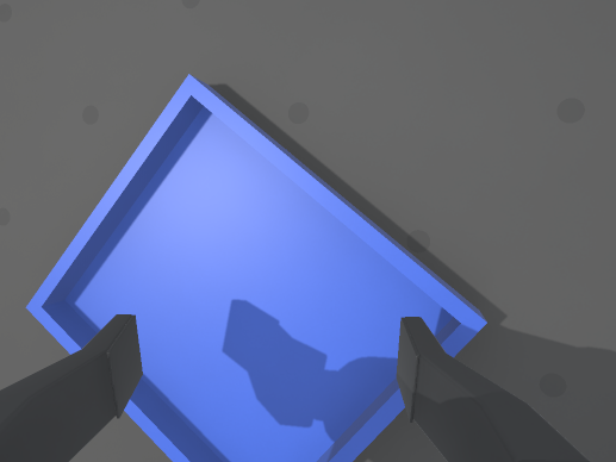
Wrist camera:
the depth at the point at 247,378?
approx. 16.2cm
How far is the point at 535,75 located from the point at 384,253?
approx. 7.1cm
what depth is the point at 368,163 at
approx. 15.1cm
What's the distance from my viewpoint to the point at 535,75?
approx. 13.8cm
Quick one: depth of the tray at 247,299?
approx. 16.0cm
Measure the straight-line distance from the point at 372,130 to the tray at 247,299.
approx. 7.3cm
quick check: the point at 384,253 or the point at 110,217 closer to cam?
the point at 384,253
